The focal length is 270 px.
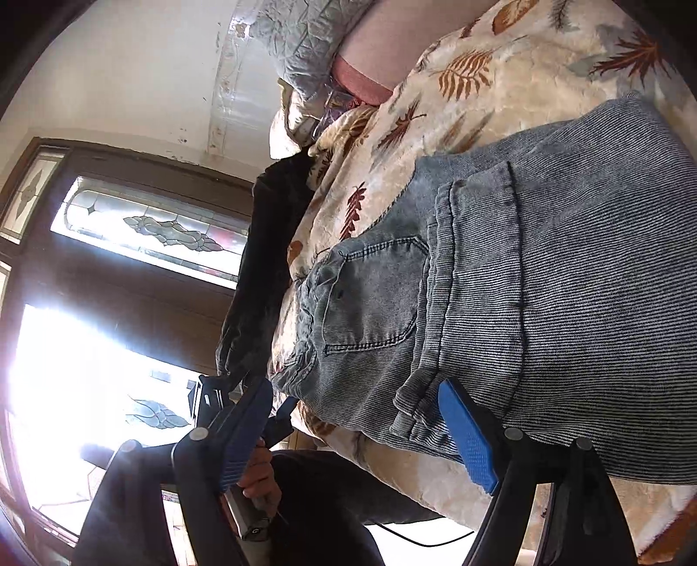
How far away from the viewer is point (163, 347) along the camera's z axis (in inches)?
37.71

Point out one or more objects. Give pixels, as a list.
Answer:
- stained-glass window (153, 226)

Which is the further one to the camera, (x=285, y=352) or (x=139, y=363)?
(x=139, y=363)

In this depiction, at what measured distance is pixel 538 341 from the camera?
0.100m

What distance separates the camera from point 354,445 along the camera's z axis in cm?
24.6

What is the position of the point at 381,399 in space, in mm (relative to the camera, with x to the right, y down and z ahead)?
(20, 63, 177)

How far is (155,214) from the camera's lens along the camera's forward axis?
101.1 cm

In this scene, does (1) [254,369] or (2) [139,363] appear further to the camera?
(2) [139,363]

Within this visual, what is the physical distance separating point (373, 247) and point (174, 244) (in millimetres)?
1203

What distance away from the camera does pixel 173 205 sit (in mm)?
1060

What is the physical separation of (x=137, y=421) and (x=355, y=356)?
4.151 feet

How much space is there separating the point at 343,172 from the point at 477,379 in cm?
51.4

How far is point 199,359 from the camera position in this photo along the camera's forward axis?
3.362 feet

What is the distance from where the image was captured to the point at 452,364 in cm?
14.2

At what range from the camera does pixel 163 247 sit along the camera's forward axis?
3.359 feet

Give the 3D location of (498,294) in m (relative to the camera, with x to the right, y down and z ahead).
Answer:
(0.076, -0.007, 0.125)

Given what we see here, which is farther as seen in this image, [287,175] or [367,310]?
[287,175]

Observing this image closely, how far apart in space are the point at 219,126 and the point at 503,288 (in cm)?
140.5
